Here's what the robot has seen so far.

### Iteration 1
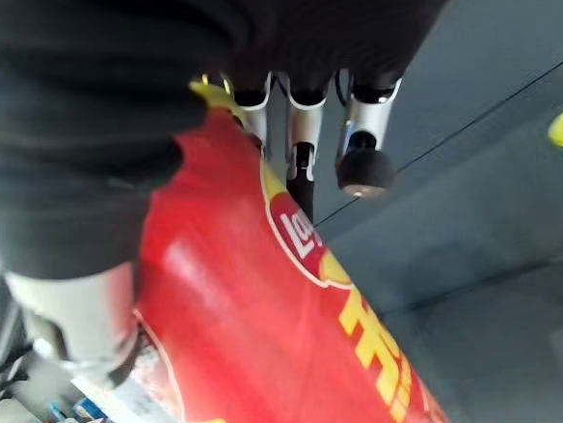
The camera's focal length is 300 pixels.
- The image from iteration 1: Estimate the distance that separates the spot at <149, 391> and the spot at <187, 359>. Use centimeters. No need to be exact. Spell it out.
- two centimetres

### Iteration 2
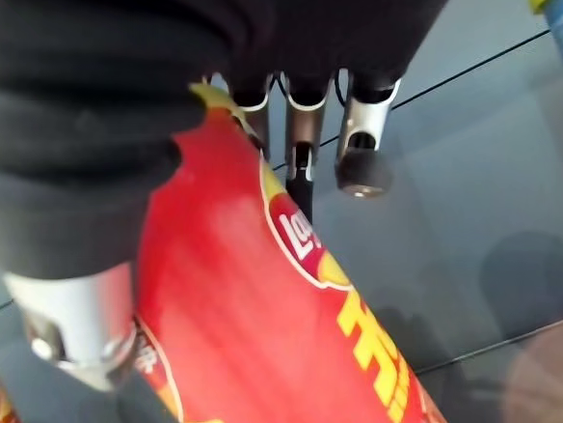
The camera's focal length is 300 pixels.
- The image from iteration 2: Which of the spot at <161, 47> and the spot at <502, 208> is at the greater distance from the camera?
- the spot at <502, 208>
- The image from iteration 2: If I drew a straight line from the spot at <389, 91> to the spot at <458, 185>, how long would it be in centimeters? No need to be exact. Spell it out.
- nineteen centimetres
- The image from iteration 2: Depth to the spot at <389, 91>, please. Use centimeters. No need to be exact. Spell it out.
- eleven centimetres
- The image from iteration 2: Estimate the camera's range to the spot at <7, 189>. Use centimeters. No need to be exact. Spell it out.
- four centimetres
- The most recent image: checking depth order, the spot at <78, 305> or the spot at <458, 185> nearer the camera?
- the spot at <78, 305>
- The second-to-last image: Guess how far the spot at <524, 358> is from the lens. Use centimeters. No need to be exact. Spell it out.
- thirty-seven centimetres
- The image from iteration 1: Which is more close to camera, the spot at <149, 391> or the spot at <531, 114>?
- the spot at <149, 391>
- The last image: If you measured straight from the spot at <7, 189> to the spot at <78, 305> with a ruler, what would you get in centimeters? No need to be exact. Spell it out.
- three centimetres
